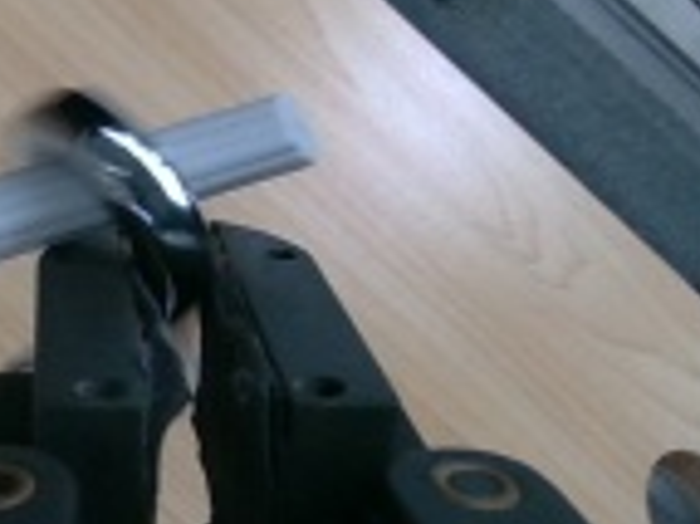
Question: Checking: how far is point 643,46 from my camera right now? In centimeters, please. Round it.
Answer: 173 centimeters.

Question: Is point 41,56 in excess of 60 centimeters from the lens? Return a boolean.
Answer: False

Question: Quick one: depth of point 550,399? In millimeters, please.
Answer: 353 millimeters.

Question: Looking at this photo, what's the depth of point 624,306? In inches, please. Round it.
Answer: 15 inches.

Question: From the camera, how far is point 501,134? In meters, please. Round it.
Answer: 0.40 meters.

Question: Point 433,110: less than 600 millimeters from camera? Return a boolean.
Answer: True

